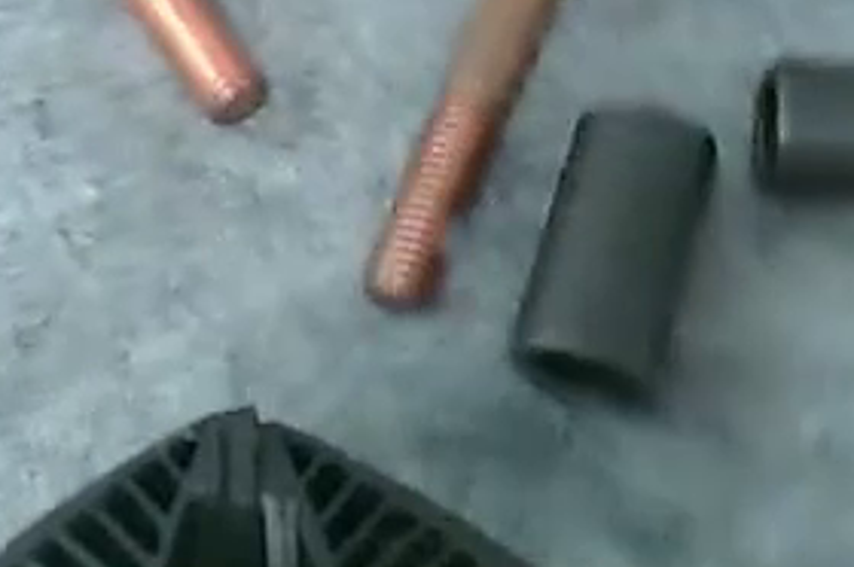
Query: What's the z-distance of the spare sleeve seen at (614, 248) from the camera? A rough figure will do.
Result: Around 0.16 m.
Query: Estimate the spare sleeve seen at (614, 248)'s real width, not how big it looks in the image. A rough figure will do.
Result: Around 0.02 m.
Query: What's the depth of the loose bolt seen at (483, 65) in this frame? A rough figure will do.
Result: Around 0.18 m.
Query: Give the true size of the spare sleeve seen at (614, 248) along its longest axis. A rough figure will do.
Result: Around 0.04 m.
